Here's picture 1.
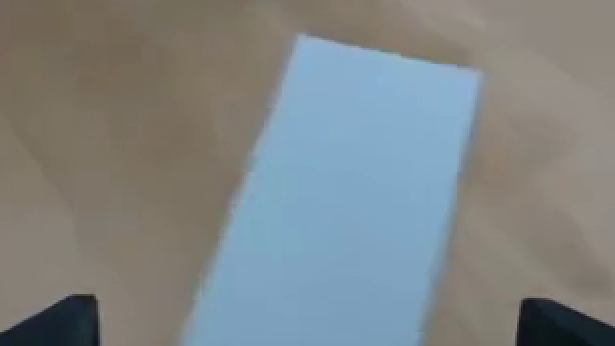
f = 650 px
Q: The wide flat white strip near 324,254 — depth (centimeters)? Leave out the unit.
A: 16.7
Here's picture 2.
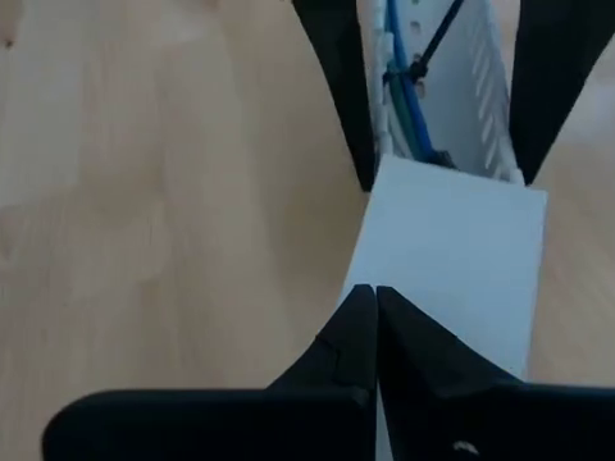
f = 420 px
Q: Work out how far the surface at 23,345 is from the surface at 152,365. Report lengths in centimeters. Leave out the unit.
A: 5.7
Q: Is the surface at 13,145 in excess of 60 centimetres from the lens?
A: no
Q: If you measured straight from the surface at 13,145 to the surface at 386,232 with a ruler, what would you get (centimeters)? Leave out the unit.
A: 21.6
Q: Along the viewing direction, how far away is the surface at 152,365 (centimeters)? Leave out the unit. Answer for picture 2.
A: 16.5
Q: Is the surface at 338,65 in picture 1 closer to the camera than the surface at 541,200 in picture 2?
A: no
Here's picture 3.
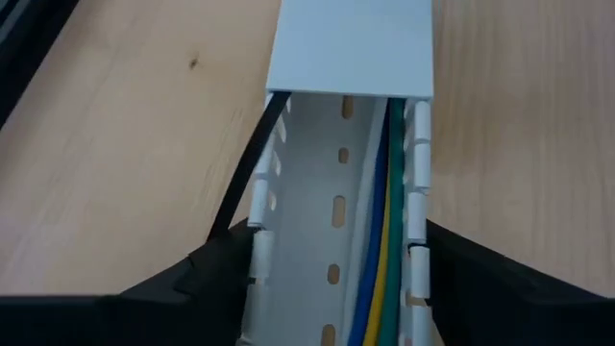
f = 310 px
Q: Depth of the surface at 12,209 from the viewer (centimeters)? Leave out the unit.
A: 14.3
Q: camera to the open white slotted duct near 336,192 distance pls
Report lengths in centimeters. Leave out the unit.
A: 13.0
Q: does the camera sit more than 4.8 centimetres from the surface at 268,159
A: yes
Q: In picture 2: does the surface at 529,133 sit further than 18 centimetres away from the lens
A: no
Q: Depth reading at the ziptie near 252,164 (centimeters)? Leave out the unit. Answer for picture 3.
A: 9.3
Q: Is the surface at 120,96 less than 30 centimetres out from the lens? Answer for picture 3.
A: yes
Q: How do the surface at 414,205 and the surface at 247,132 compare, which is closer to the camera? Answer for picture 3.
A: surface at 414,205
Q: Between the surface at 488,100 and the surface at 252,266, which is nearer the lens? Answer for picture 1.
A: surface at 252,266
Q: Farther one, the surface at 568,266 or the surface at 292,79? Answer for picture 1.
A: surface at 292,79
